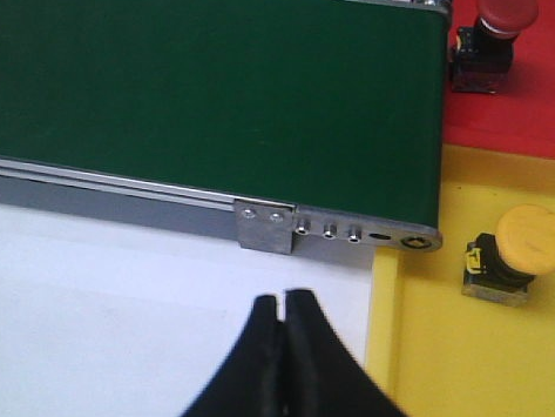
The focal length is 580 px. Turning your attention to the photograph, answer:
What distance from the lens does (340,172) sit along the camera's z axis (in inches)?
12.57

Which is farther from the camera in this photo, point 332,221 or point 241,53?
point 241,53

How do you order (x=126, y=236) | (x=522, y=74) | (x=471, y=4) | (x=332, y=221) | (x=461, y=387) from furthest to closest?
(x=471, y=4)
(x=522, y=74)
(x=126, y=236)
(x=461, y=387)
(x=332, y=221)

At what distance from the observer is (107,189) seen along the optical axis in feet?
1.07

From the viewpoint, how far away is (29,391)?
13.29 inches

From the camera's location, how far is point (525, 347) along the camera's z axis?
0.35 metres

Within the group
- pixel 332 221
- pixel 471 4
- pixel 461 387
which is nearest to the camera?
pixel 332 221

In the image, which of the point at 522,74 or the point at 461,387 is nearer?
the point at 461,387

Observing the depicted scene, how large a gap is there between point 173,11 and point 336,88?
0.382 feet

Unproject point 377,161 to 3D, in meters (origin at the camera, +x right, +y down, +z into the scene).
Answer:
(0.056, -0.026, 0.322)

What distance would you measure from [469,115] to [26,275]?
1.043 feet

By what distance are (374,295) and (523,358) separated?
0.10 meters

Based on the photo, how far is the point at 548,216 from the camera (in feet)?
0.99

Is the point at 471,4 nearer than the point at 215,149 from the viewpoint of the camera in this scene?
No

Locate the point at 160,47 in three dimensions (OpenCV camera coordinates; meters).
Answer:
(-0.072, -0.099, 0.351)

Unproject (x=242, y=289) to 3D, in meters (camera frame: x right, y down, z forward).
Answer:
(-0.022, 0.050, 0.364)

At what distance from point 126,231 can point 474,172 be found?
0.23 m

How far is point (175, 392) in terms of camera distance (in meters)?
0.34

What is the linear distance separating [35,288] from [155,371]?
0.303 feet

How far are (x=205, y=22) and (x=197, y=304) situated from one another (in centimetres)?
17.6

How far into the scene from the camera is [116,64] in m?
0.35

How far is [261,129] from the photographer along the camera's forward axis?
33.0cm

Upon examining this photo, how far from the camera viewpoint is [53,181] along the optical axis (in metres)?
0.33
